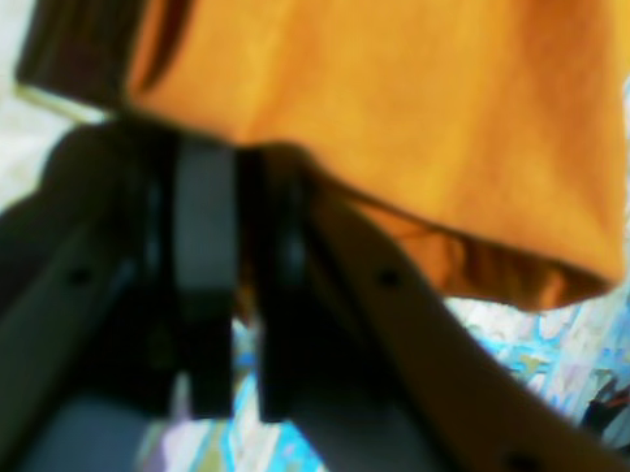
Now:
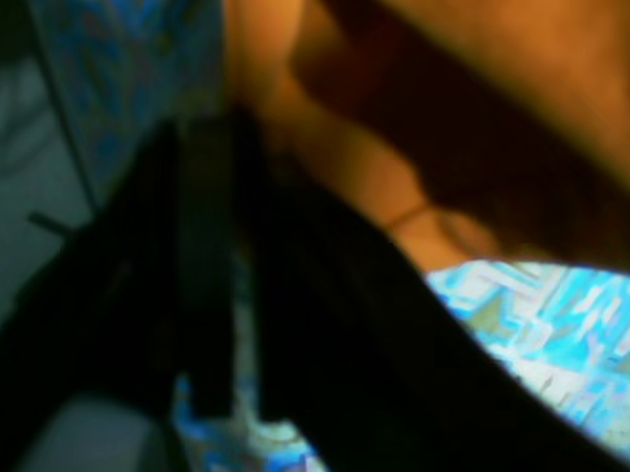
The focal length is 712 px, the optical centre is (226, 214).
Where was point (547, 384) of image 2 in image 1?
out of view
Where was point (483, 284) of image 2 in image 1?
out of view
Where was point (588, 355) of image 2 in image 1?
out of view
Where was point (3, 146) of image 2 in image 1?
out of view
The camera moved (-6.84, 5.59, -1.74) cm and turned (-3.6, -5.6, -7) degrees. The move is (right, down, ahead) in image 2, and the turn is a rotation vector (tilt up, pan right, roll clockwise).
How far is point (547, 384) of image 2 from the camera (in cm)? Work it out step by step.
Same point in image 1: out of view, so can't triangulate
Depth ≈ 27.4 cm
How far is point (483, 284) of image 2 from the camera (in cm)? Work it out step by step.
Same point in image 1: out of view, so can't triangulate
Depth ≈ 19.1 cm
